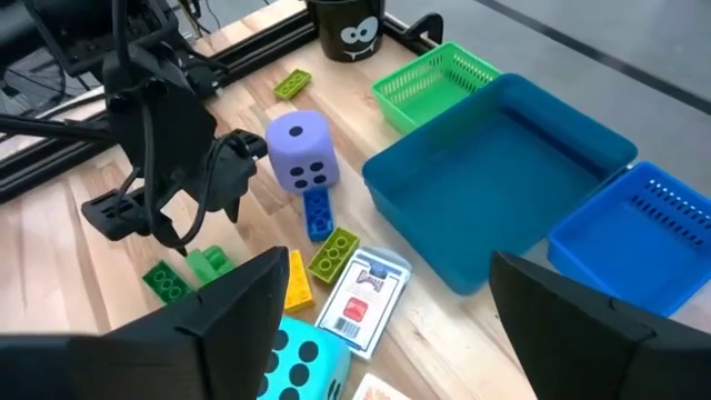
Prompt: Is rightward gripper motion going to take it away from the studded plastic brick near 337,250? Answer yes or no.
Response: yes

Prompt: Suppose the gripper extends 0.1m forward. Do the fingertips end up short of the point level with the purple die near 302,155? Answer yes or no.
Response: yes

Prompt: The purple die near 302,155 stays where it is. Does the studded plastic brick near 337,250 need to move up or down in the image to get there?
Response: up

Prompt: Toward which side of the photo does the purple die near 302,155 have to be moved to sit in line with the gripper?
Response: right

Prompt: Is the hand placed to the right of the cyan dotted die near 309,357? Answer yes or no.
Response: yes

